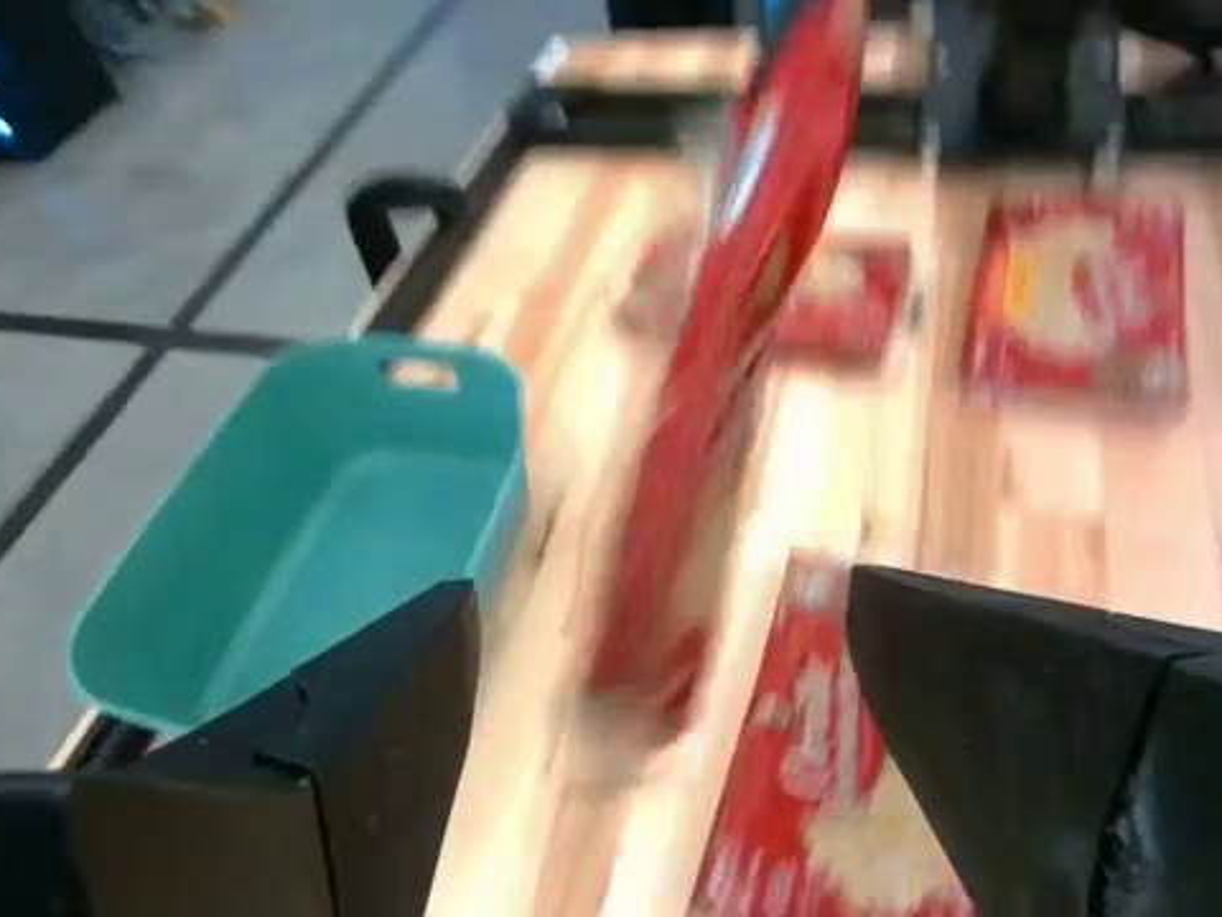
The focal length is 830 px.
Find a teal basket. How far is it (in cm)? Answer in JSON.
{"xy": [347, 500], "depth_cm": 45.7}
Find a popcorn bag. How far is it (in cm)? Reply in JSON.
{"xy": [1075, 332], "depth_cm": 43.6}
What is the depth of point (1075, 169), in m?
0.535
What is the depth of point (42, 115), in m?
2.664
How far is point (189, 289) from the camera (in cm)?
203.8
